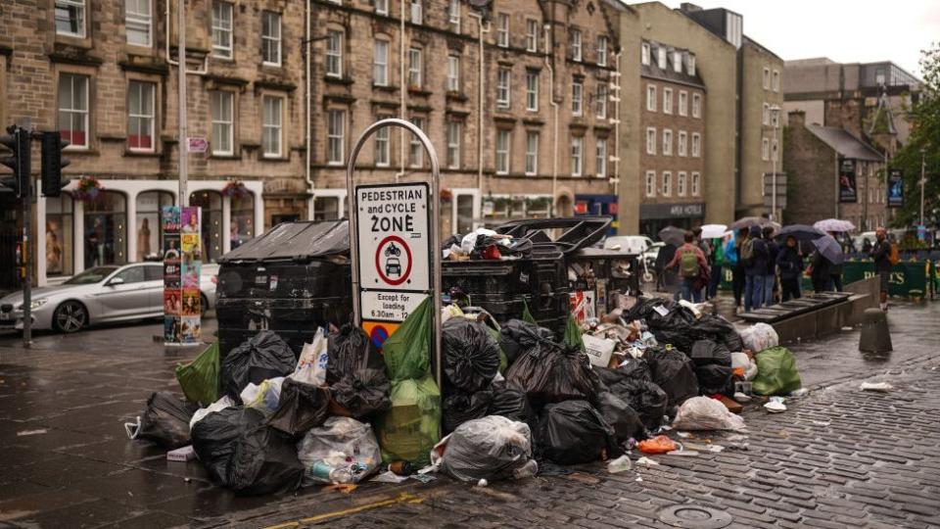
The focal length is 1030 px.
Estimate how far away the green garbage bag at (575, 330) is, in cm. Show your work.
Edges: (571, 314), (577, 349)
Real span ≈ 38.6 cm
Apparent span = √((577 − 571)² + (349 − 314)²) = 36 px
Distance from the camera = focal length × real span / apparent span = 1030 × 38.6 / 36 = 1104.4 cm
